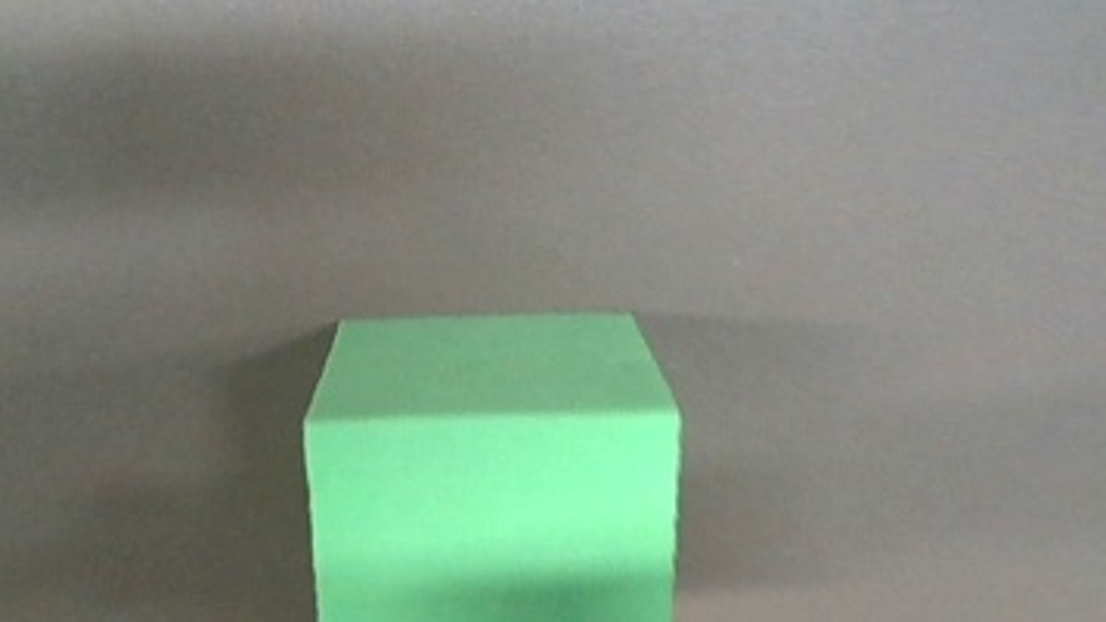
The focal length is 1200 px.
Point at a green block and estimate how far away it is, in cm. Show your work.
Pixel: (491, 530)
Opposite edges: (311, 537), (676, 521)
Size in pixels = √((676 − 311)² + (537 − 521)²) = 365 px
Real size ≈ 5.6 cm
Distance from the camera = focal length × real size / size in pixels = 1200 × 5.6 / 365 = 18.4 cm
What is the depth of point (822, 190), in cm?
23.5
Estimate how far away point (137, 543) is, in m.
0.251
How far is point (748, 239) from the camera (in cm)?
23.7
